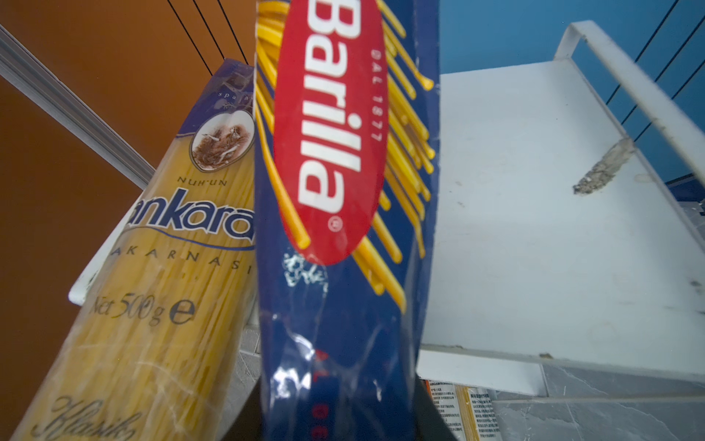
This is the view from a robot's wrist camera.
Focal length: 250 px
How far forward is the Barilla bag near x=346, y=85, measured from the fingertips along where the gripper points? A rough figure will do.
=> 0.01 meters
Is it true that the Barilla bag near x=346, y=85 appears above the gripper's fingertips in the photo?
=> yes
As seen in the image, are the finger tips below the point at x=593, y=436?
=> no
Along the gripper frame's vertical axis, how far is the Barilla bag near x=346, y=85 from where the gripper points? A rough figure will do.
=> up: 0.09 meters
